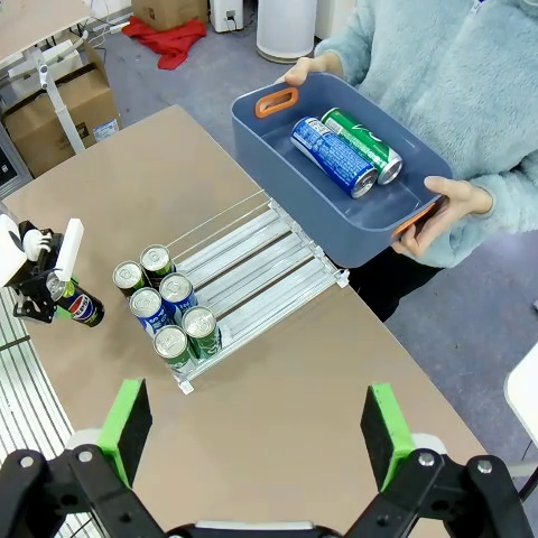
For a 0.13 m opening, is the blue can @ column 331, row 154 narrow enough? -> yes
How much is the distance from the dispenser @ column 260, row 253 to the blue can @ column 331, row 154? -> 0.301 m
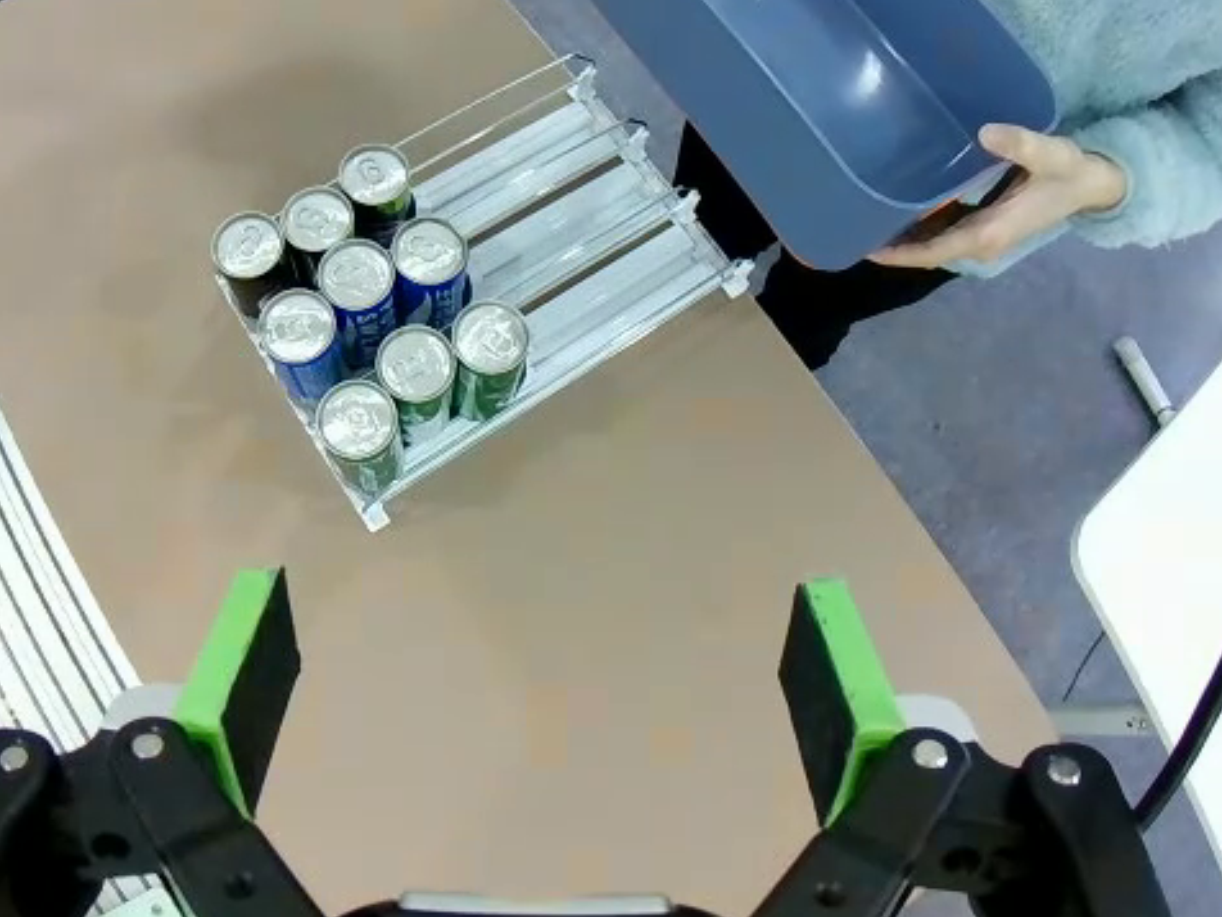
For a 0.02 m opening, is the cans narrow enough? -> no
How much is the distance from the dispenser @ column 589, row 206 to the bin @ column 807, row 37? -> 0.254 m
